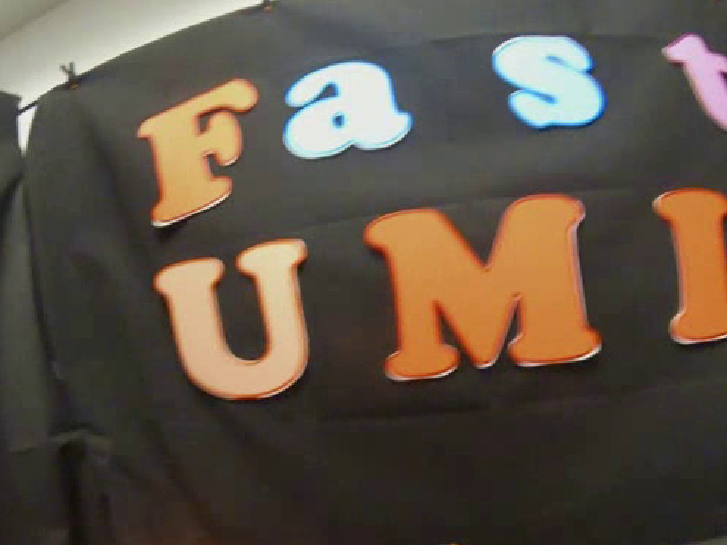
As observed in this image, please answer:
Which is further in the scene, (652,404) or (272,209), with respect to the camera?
(272,209)

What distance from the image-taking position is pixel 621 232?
84.6cm

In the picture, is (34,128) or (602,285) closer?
(602,285)

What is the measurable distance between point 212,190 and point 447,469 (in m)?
0.84

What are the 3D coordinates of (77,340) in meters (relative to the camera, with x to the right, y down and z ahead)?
(-0.692, 0.160, 1.011)

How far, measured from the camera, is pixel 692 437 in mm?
748

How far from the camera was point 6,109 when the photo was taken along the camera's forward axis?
99.7 cm

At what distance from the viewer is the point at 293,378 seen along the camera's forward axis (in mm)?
934

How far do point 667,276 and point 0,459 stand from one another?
1.42m

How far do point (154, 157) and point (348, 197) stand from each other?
0.51 metres

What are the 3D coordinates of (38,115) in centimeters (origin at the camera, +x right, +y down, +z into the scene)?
(-92.1, -60.4, 113.2)

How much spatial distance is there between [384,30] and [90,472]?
55.70 inches

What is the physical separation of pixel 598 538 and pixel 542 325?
1.684 feet

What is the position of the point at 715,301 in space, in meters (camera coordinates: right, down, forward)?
(0.714, 0.018, 0.784)

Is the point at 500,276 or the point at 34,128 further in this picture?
the point at 34,128

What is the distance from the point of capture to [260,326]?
3.160ft

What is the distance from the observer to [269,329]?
3.137 ft

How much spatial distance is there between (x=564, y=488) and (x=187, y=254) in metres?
0.97

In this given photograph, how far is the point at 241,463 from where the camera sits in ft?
3.07

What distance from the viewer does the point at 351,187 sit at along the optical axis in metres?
0.97

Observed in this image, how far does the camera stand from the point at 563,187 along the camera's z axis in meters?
0.88
